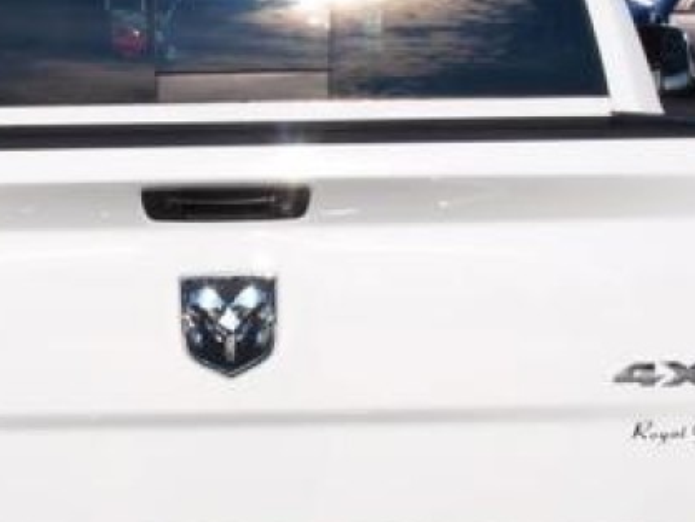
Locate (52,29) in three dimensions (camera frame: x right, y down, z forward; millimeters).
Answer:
(-643, -505, 5040)

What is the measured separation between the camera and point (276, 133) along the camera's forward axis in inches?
155

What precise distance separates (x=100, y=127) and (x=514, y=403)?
3.75 feet

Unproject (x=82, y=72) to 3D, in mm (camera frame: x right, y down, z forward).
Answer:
(-571, -406, 4981)

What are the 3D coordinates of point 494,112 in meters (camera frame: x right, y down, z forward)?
(0.31, -0.31, 4.91)

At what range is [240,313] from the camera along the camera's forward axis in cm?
375

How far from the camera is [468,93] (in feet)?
16.2

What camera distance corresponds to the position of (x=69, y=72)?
4976mm

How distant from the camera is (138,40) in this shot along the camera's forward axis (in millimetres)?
5046

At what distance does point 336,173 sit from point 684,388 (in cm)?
67

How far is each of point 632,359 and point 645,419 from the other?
103 mm

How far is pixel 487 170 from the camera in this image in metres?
3.76

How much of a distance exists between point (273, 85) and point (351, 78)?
0.57 ft

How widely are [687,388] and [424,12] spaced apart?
1.51 metres

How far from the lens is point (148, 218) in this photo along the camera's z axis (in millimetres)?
3762

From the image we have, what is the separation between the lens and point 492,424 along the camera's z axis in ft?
12.4

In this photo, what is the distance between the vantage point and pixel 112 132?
4.06 m
